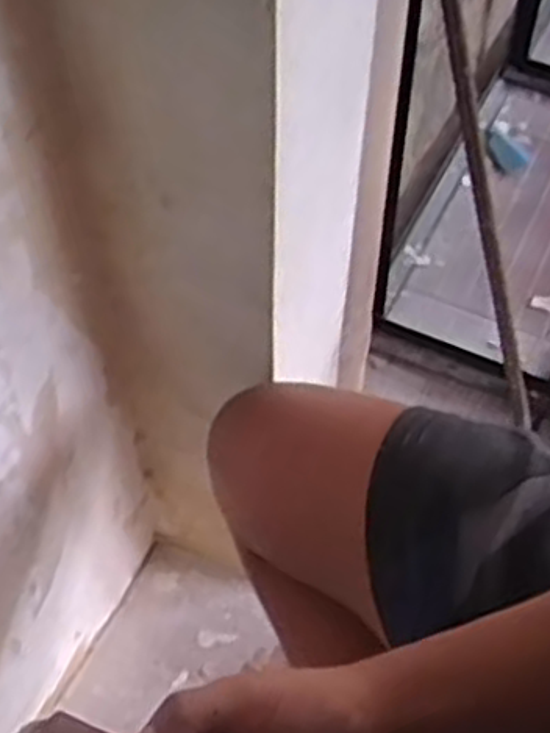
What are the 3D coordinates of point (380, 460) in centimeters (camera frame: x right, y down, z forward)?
(6.8, 6.0, 62.8)

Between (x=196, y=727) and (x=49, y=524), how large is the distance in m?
0.49

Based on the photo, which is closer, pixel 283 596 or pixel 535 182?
pixel 283 596

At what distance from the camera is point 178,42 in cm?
55.7

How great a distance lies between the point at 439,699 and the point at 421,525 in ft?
0.59

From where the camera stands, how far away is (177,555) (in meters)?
1.14

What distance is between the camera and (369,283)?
1040mm

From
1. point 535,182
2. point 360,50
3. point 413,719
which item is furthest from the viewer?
point 535,182

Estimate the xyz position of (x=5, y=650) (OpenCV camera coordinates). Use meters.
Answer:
(-0.233, 0.247, 0.879)

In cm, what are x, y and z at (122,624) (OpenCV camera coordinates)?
(-16.7, 28.5, 110.9)

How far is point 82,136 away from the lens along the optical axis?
0.65 meters

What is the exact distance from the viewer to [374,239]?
3.212 feet

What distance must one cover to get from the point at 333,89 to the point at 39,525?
0.43 m

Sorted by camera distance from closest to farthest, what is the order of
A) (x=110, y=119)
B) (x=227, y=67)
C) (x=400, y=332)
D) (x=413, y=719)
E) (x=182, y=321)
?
(x=413, y=719) → (x=227, y=67) → (x=110, y=119) → (x=182, y=321) → (x=400, y=332)

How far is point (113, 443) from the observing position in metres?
0.93

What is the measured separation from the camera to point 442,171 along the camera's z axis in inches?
60.43

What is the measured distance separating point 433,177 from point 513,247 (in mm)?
182

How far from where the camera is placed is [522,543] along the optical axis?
0.57m

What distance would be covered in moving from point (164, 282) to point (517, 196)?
0.92m

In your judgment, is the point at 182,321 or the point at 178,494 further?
the point at 178,494

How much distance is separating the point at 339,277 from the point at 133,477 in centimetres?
30.9

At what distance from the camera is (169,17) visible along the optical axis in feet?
1.78

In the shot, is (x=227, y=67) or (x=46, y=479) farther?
(x=46, y=479)
